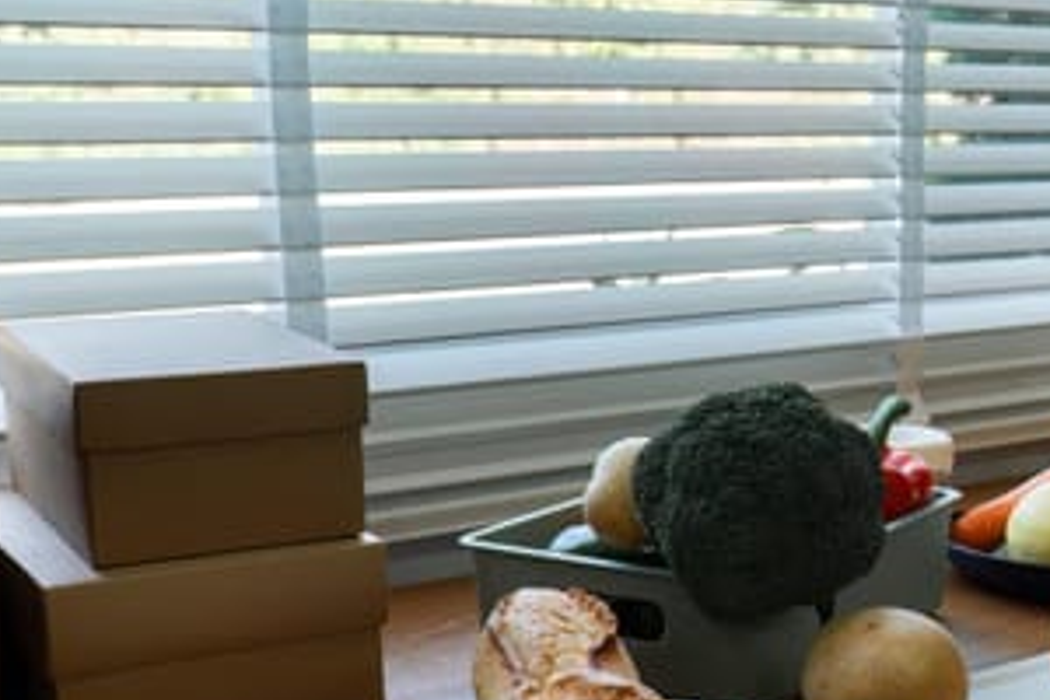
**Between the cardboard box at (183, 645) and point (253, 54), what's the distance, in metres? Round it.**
My estimate is 0.40 metres.

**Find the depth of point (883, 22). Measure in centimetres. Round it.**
Around 178 centimetres.

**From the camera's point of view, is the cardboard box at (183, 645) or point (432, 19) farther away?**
point (432, 19)

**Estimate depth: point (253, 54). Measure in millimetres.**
Roughly 1478 millimetres from the viewpoint.

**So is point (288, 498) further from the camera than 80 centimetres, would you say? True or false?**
true

